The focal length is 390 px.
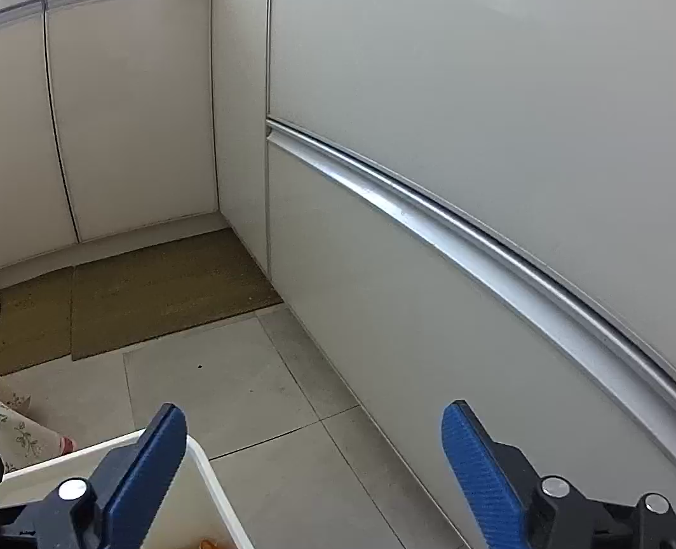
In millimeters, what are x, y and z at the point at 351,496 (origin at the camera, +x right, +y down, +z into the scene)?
(22, 317, 498)

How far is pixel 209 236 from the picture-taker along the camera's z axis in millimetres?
1081

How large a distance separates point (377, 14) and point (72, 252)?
969 millimetres

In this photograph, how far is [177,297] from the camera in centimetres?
85.0

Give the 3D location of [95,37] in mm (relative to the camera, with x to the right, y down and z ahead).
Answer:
(-536, -560, 646)

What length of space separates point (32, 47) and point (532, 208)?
3.267 ft

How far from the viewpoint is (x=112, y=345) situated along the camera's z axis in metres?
0.70

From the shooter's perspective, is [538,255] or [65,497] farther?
[538,255]

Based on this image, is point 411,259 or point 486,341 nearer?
point 486,341

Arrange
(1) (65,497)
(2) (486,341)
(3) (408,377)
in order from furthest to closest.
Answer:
(3) (408,377)
(2) (486,341)
(1) (65,497)

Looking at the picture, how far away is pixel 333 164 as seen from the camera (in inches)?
18.13

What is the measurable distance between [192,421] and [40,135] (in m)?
0.75

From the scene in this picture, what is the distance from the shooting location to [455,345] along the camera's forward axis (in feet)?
1.11

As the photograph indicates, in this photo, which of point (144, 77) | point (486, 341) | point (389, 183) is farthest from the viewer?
point (144, 77)

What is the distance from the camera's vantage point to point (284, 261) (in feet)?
2.23

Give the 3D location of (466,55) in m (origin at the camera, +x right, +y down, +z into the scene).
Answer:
(0.098, -0.167, 0.252)

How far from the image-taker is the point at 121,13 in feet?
2.13

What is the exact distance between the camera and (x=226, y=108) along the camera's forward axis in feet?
2.62

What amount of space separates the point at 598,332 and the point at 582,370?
30 millimetres

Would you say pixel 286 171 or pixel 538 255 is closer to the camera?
pixel 538 255

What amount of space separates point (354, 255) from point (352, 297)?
6.1 centimetres

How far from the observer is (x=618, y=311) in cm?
19.5

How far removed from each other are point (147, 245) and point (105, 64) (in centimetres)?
52.0
